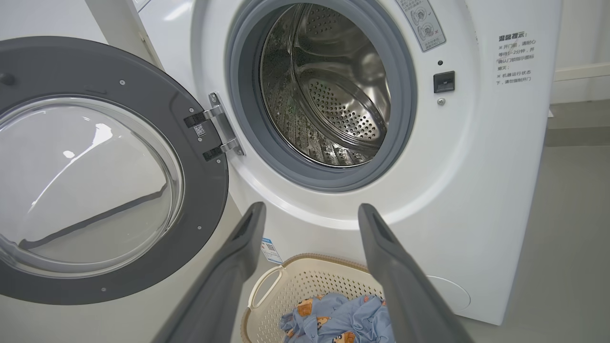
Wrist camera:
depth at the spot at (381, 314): 16.8 inches.
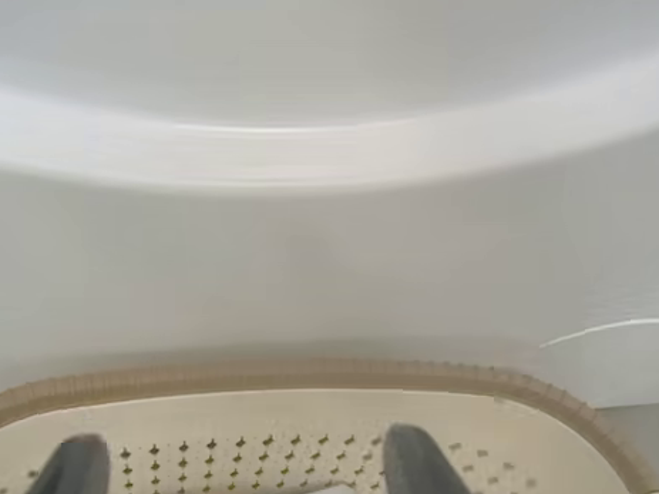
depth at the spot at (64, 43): 6.7 inches.
